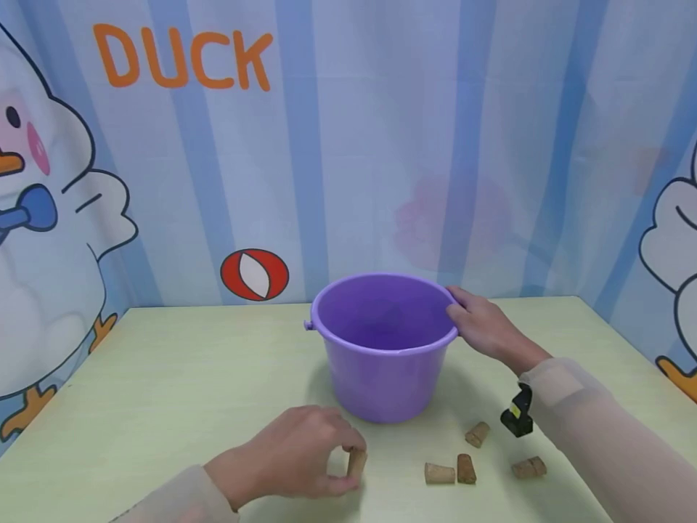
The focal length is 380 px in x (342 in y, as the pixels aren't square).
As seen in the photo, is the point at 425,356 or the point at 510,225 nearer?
the point at 425,356

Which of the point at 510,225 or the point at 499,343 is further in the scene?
the point at 510,225

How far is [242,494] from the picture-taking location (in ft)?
1.12

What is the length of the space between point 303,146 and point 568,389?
545 millimetres

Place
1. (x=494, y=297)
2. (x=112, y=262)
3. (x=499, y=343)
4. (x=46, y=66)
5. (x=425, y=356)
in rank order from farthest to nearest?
(x=494, y=297) → (x=112, y=262) → (x=46, y=66) → (x=425, y=356) → (x=499, y=343)

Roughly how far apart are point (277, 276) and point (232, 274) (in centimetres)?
9.3

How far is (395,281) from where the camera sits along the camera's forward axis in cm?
59.8

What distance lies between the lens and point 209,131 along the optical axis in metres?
0.63

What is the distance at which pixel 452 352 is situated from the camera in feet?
2.35

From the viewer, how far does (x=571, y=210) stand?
0.73 m

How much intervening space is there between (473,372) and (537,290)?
32.8 cm

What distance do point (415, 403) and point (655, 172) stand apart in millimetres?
576

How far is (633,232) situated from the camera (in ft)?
2.23

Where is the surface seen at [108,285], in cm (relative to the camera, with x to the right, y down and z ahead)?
(-47.4, 5.1, 73.3)

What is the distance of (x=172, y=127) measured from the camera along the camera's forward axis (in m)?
0.63

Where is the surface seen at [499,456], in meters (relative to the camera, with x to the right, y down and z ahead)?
(0.197, 0.282, 0.495)

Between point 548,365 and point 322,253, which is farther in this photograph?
point 322,253

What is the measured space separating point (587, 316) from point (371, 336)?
1.482ft

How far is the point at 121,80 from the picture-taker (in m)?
0.58

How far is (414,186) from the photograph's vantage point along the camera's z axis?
707mm

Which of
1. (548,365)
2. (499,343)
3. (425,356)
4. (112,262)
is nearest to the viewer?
(548,365)

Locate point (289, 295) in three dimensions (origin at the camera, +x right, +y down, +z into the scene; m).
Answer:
(-0.132, 0.084, 0.831)

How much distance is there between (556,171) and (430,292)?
0.36 metres
